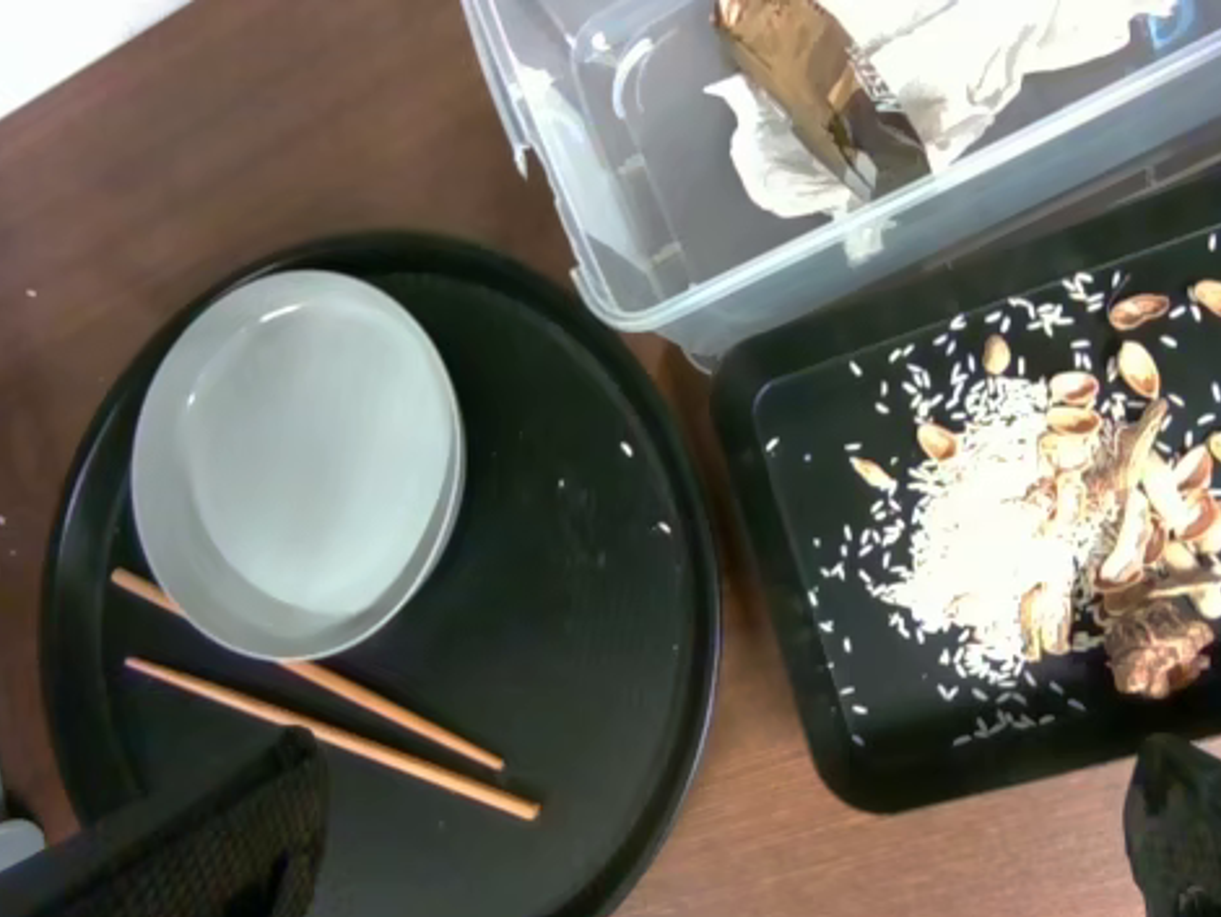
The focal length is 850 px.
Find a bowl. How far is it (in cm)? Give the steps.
Location: (300, 429)
Endpoints: (297, 271), (297, 658)
Span in pixels = 658 - 271 = 387 px
Actual span ≈ 18.8 cm
Depth = focal length · actual span / span in pixels = 850 · 18.8 / 387 = 41.3 cm
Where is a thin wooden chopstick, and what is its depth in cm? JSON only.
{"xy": [224, 697], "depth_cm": 42.0}
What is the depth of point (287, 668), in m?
0.41
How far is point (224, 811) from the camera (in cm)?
7.6
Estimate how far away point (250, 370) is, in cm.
43.2
